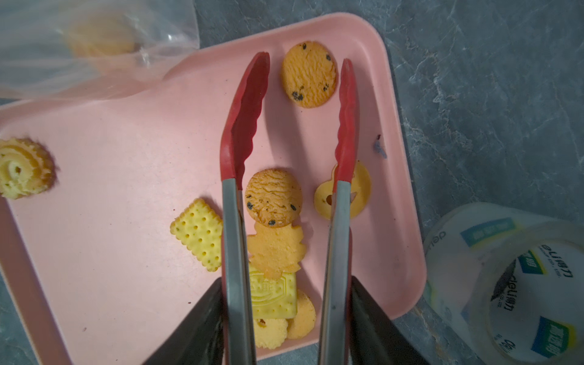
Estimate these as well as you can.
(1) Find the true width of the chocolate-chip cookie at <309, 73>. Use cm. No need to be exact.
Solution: 4 cm.
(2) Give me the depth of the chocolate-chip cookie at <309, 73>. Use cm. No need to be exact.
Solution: 15 cm.
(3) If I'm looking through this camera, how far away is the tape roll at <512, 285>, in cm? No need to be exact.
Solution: 18 cm.
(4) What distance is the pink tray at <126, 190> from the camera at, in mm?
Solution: 156 mm.
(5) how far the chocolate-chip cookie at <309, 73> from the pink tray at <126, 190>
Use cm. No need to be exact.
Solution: 16 cm.
